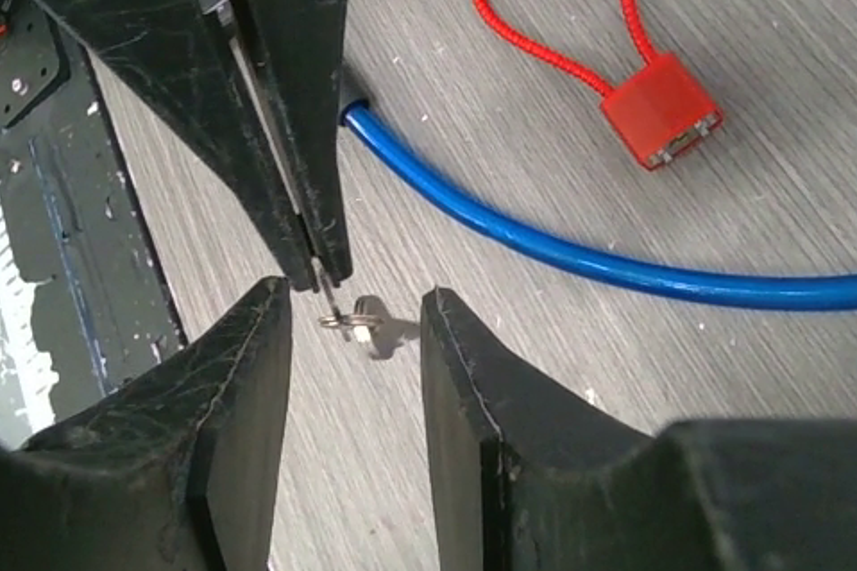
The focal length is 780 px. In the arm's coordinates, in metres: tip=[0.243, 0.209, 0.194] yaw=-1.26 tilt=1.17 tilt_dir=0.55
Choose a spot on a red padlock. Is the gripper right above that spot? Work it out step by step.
Red padlock: pixel (664, 111)
Where the gripper would land: (590, 348)
Offset right in the picture ≈ 0.039 m
Offset up in the picture ≈ 0.084 m
Picture right, in the arm's axes = (cos(yaw), sin(yaw)) = (cos(-1.26), sin(-1.26)) = (0.306, -0.952)
Picture up, in the arm's axes = (-sin(yaw), cos(yaw)) = (0.952, 0.306)
Move = offset right × picture right + offset up × picture up = 0.039 × (0.306, -0.952) + 0.084 × (0.952, 0.306) = (0.092, -0.011) m
Goal = tip + move = (0.243, 0.209) + (0.092, -0.011) = (0.335, 0.198) m
Distance to move = √(0.092² + (-0.011)²) = 0.093 m
Lined up (within 0.02 m)? 0.093 ≥ 0.02, so no
